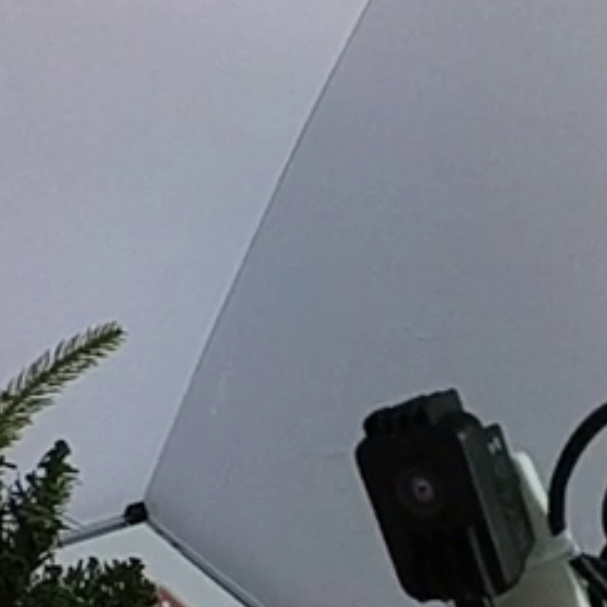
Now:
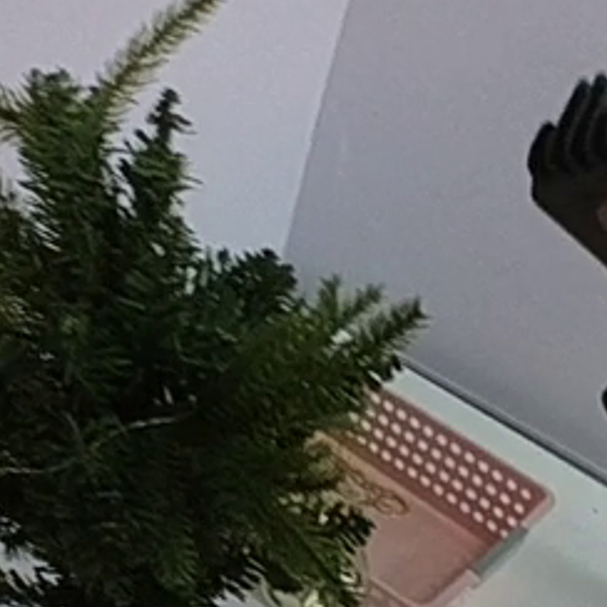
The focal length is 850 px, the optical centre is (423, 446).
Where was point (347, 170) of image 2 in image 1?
[223, 411]
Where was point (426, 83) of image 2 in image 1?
[311, 342]
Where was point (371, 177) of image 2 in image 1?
[246, 423]
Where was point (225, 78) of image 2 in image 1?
[120, 310]
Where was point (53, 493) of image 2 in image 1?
out of view
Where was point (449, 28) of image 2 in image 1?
[341, 292]
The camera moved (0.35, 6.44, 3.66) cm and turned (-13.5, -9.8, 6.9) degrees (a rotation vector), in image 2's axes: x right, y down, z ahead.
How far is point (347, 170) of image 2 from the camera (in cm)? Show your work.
Match in image 1: (223, 411)
Lens distortion: too large to triangulate
Depth by eye ≈ 95.2 cm
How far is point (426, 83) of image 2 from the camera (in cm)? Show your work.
Match in image 1: (311, 342)
Lens distortion: too large to triangulate
Depth by eye ≈ 85.8 cm
